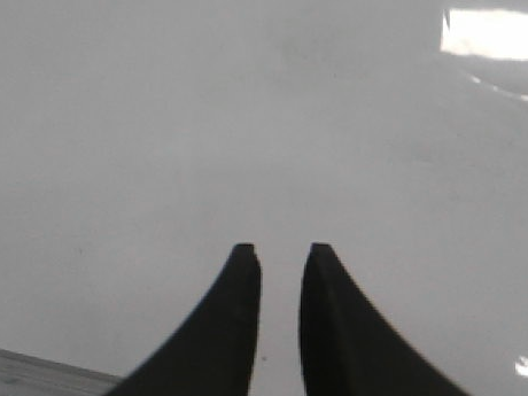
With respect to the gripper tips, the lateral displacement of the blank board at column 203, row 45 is 0.034 m left.
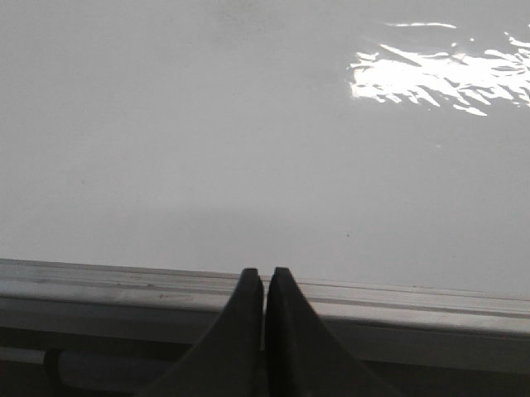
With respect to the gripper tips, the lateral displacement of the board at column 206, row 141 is 0.031 m left.
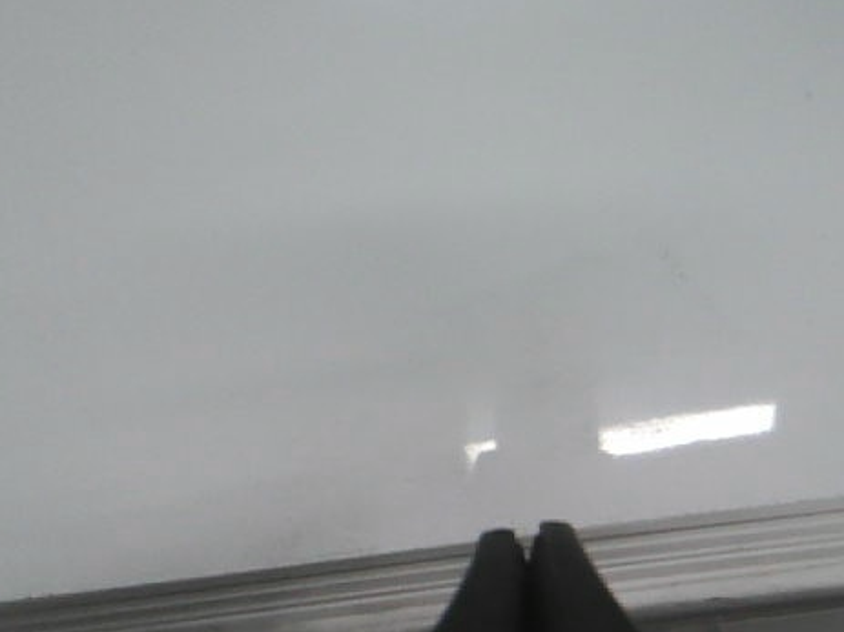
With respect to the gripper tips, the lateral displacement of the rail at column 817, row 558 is 0.058 m right.
